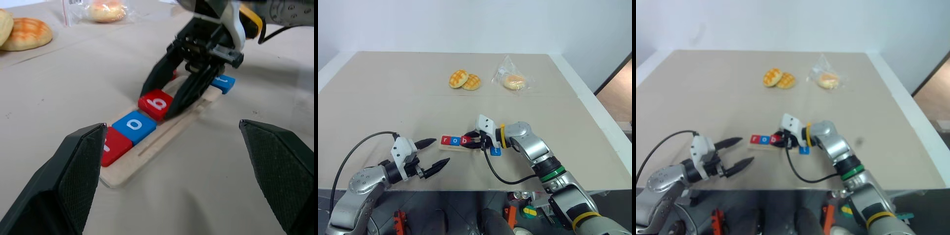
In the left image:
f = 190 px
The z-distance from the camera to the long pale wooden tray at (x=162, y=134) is 18.4cm.
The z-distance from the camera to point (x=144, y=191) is 14.2cm.
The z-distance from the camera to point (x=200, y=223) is 12.6cm.
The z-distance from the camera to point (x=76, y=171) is 6.7cm.
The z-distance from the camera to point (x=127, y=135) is 17.2cm.
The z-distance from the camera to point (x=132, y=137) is 17.0cm.
